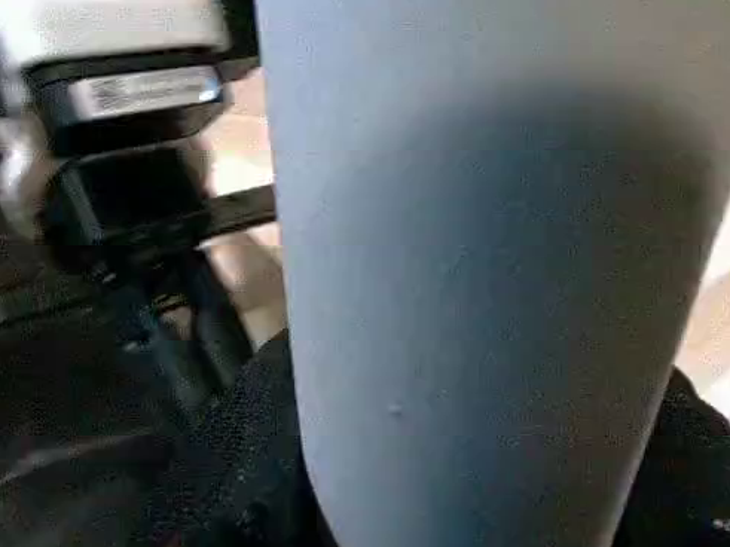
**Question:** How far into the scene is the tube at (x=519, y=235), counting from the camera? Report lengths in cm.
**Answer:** Roughly 4.7 cm from the viewpoint.

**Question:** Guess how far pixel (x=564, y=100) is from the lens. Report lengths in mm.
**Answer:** Around 43 mm.

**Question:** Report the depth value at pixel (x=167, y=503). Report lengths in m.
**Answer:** The depth is 0.065 m.

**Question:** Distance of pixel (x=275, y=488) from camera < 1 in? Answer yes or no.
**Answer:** no

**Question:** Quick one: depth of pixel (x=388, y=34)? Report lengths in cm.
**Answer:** The camera is 4.3 cm from pixel (x=388, y=34).

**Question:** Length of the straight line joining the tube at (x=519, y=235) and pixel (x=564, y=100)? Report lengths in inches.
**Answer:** It comes to 0.4 in.

